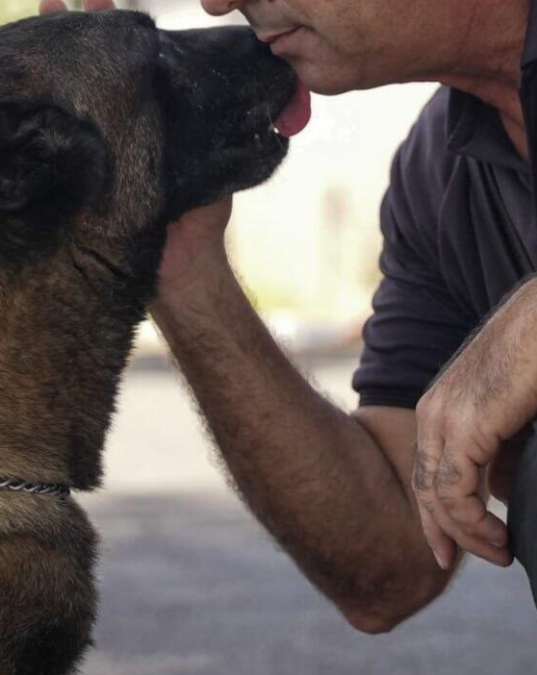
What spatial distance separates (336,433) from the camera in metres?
3.20

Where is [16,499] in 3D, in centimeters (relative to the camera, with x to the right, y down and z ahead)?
(-42, 27, 281)

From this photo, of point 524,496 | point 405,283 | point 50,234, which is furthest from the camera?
point 405,283

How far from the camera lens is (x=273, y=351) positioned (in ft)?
10.5

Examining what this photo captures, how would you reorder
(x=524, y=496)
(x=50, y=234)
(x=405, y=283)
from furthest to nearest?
(x=405, y=283) → (x=50, y=234) → (x=524, y=496)

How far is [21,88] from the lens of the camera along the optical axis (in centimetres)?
287

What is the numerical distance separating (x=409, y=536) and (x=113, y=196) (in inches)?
34.4

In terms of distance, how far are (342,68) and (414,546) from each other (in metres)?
0.92

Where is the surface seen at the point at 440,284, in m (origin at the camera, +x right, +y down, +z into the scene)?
(0.34, -0.11, 3.33)

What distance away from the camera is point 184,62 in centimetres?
316

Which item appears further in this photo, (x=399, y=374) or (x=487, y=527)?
(x=399, y=374)

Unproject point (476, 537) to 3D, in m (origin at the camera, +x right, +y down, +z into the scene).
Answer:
(0.30, 0.29, 2.48)

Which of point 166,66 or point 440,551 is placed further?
point 166,66

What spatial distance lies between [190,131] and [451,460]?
3.12ft

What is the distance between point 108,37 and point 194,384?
673 millimetres

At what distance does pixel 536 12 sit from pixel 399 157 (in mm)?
609

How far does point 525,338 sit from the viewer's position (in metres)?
2.40

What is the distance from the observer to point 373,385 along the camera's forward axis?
11.0 feet

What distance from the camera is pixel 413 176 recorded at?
3.34 m

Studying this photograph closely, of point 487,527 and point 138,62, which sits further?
point 138,62

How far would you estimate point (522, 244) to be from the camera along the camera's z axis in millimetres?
3079

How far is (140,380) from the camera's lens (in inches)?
426

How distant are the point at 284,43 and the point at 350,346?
8.50 m
